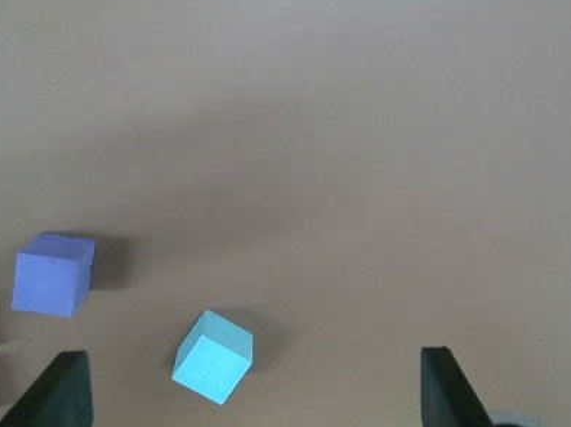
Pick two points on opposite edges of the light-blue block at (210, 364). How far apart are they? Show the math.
Real size ≈ 7.8 cm
Endpoints: (195, 392), (233, 323)
Size in the image = sqrt((233 - 195)^2 + (392 - 323)^2) = 79 px
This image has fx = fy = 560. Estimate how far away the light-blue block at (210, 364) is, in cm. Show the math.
Distance = focal length * real size / size in the image = 560 * 7.8 / 79 = 55.3 cm
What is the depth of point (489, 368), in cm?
65.3
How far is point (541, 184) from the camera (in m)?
0.607
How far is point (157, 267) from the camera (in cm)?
60.4
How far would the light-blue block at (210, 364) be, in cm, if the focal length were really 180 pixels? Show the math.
Distance = focal length * real size / size in the image = 180 * 7.8 / 79 = 17.8 cm
